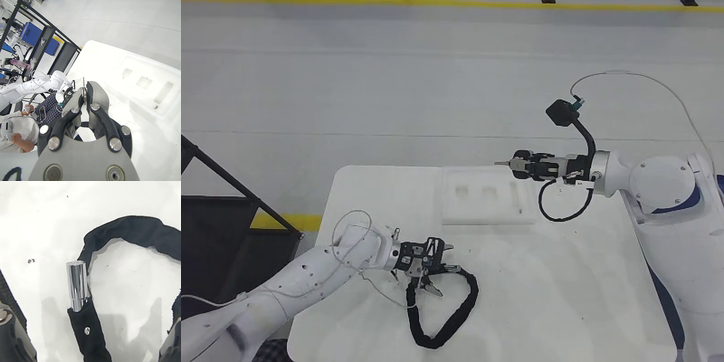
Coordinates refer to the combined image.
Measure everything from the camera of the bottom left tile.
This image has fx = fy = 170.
What would you say the width of the chrome lock cylinder at (76,286) is? Use centimetres.
Answer:
2 centimeters
Where along the depth axis is the chrome lock cylinder at (76,286), counting from the camera? Use centimetres.
Answer:
16 centimeters
Length of the chrome lock cylinder at (76,286)? Use centimetres.
Answer:
5 centimeters
